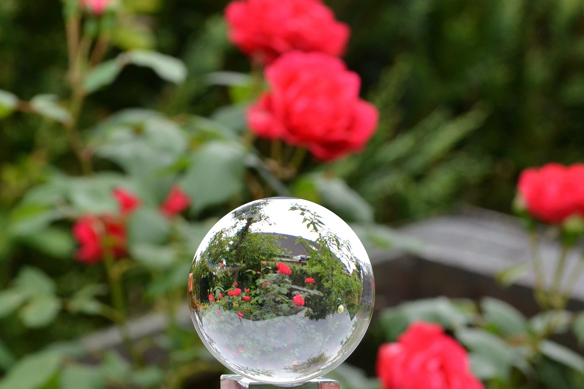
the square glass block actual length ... 5.2 centimetres
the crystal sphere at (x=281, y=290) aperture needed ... 7.8 centimetres
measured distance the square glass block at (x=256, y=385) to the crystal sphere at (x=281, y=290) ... 5.6 centimetres
